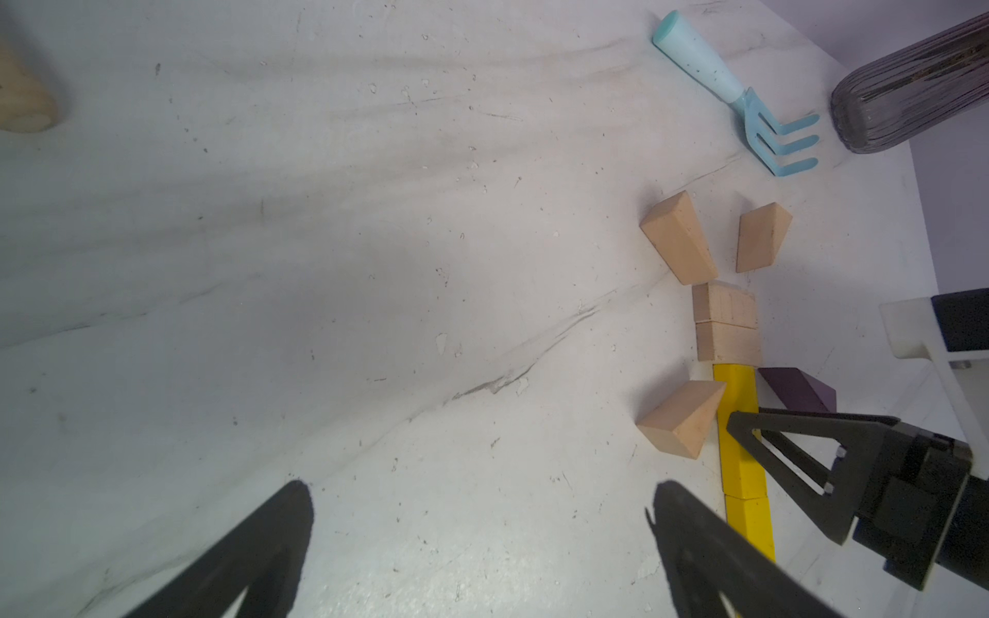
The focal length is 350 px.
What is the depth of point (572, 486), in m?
0.214
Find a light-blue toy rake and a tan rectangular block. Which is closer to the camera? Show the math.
Light-blue toy rake: pixel (678, 39), depth: about 30.5 cm
Tan rectangular block: pixel (726, 342), depth: about 27.4 cm
Comparison: 27.4 < 30.5
Answer: tan rectangular block
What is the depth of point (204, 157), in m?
0.163
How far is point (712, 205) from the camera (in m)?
0.318
